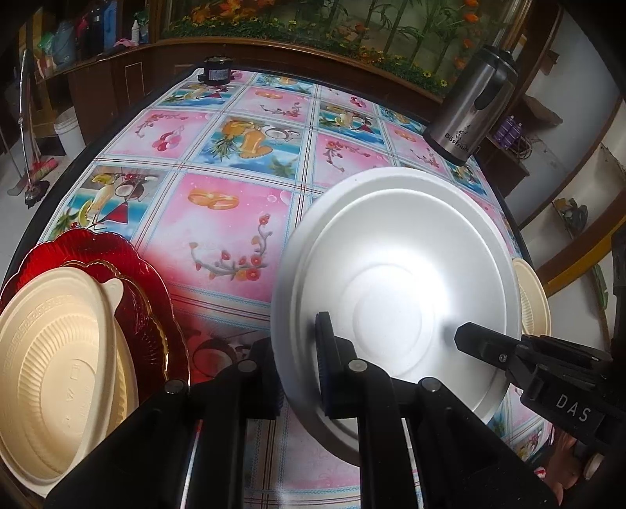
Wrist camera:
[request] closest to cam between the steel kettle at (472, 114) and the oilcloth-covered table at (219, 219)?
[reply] The oilcloth-covered table.
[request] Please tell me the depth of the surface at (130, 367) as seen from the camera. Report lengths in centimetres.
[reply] 9.7 centimetres.
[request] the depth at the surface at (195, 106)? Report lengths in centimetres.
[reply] 32.2 centimetres.
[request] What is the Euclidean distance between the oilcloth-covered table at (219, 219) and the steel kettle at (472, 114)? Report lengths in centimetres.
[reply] 51.7 centimetres.
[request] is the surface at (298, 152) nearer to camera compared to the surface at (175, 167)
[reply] Nope.
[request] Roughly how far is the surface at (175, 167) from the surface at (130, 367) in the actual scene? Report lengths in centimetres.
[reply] 22.6 centimetres.
